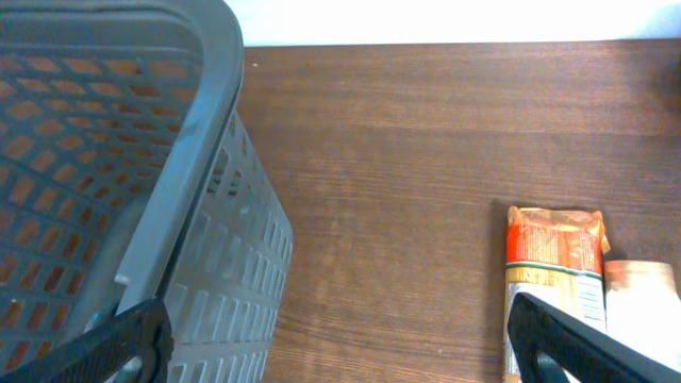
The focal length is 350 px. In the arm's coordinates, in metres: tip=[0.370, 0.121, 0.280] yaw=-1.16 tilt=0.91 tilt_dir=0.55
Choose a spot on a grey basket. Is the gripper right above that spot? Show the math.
Grey basket: at (90, 260)
Spot straight below the gripper: (388, 344)
Gap right in the picture ≈ -0.344 m
Gap up in the picture ≈ 0.088 m
Picture right, in the arm's axes = (cos(yaw), sin(yaw)) = (cos(-1.16), sin(-1.16)) = (0.399, -0.917)
Picture up, in the arm's axes = (-sin(yaw), cos(yaw)) = (0.917, 0.399)
Move = gap right × picture right + gap up × picture up = -0.344 × (0.399, -0.917) + 0.088 × (0.917, 0.399) = (-0.057, 0.351) m
Goal = tip + move = (0.370, 0.121) + (-0.057, 0.351) = (0.313, 0.472) m
Distance to move = √((-0.057)² + 0.351²) = 0.356 m
Lined up (within 0.02 m)? 0.356 ≥ 0.02, so no
